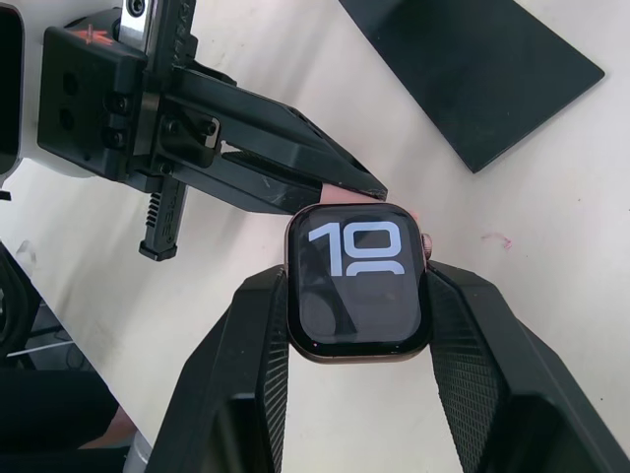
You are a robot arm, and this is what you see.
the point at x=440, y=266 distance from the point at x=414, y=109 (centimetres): 11.4
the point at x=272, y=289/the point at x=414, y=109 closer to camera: point at x=272, y=289
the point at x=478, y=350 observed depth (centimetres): 6.3
